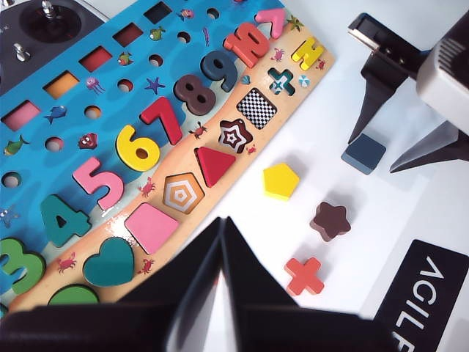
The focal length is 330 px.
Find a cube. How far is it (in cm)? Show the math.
Pixel: (363, 152)
Opposite edges: (350, 144), (378, 162)
Apparent size = sqrt((378 - 350)^2 + (162 - 144)^2) = 33 px
Physical size: about 3.2 cm
Depth = focal length * physical size / apparent size = 330 * 3.2 / 33 = 32.0 cm
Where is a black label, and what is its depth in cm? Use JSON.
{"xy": [428, 293], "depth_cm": 29.1}
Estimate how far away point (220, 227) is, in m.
0.109
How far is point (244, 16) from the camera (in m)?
0.354
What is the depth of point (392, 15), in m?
0.445
